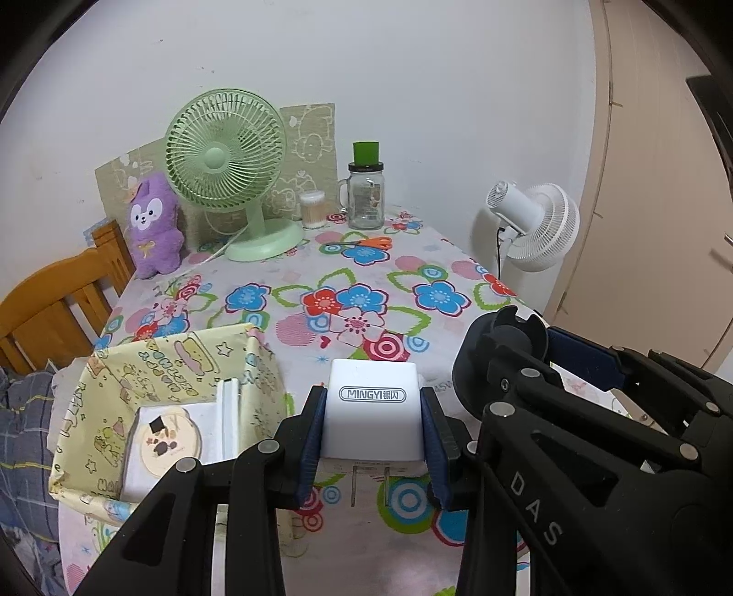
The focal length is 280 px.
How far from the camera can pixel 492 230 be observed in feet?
2.89

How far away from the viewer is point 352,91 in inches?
19.15

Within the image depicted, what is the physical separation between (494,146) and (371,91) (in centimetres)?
41.5

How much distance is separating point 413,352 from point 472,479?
25.3 centimetres

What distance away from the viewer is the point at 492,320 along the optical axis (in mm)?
145

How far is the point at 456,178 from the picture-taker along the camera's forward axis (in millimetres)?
717

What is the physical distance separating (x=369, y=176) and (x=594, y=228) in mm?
1025

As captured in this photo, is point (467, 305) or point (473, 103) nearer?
point (467, 305)

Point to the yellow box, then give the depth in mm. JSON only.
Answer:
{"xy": [138, 367], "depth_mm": 203}

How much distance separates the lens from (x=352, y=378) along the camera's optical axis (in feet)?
0.38

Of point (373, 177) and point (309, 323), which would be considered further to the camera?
point (373, 177)

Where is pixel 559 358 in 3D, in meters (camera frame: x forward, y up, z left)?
(0.123, -0.020, -0.100)

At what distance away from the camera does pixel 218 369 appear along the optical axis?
0.23m

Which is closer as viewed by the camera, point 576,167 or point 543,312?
point 576,167

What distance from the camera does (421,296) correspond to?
0.40 metres

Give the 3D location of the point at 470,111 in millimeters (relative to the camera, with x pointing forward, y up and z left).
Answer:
(586, 582, -281)

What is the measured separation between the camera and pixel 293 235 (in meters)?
0.54

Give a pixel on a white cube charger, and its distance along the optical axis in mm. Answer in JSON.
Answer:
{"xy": [371, 413], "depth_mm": 105}

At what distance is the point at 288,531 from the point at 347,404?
136 millimetres
